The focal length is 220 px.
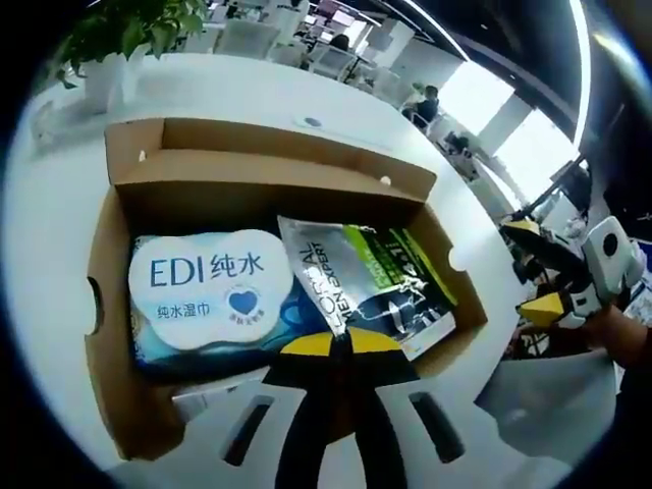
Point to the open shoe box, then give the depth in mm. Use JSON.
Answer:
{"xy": [265, 182], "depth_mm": 136}

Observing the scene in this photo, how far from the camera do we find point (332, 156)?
0.314 metres

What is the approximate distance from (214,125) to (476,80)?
587.4 cm

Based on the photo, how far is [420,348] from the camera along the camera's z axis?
0.145 metres

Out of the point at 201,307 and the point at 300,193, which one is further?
the point at 300,193

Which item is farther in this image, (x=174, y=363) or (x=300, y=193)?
(x=300, y=193)

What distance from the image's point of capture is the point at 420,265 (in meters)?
0.207

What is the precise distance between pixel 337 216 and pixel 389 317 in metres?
0.096

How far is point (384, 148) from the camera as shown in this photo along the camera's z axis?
52.0cm

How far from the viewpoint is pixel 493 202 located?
1.829 m

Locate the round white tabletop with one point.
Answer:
(60,255)

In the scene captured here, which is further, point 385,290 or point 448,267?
point 448,267

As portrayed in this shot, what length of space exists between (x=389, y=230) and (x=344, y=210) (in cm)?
6.5

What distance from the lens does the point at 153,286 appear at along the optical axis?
0.294ft

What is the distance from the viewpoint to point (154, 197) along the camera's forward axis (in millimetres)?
100

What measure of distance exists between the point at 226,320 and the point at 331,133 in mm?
425

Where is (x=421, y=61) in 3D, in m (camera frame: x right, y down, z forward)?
(2.312, -4.709, 4.033)

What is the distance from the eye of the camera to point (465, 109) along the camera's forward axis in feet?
12.207

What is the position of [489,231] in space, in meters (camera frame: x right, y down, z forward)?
(0.521, -0.018, 0.596)
